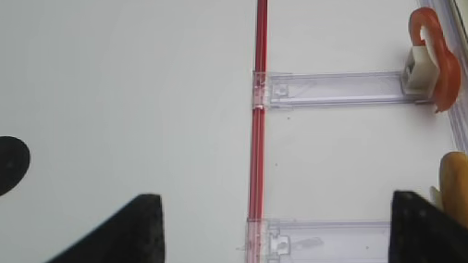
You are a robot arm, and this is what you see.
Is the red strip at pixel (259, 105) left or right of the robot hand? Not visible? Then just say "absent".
Left
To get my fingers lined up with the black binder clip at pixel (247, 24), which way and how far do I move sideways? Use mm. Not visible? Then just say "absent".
absent
